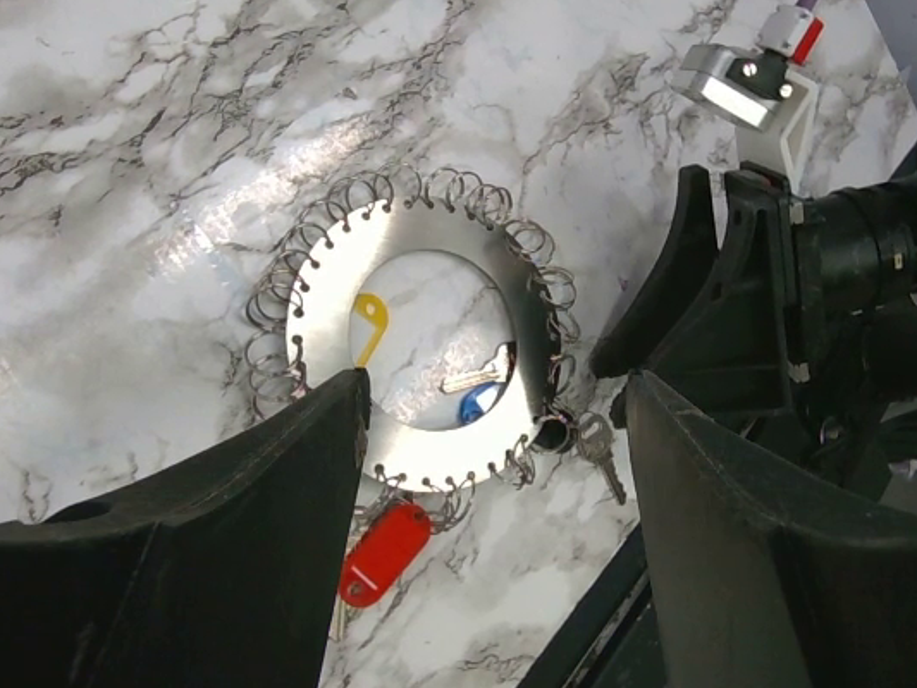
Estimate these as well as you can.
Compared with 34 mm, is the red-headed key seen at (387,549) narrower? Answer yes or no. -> yes
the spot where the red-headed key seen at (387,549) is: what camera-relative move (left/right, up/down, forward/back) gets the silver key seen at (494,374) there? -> left: 44 mm, down: 70 mm and back: 53 mm
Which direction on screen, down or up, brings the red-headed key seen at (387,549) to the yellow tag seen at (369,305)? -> up
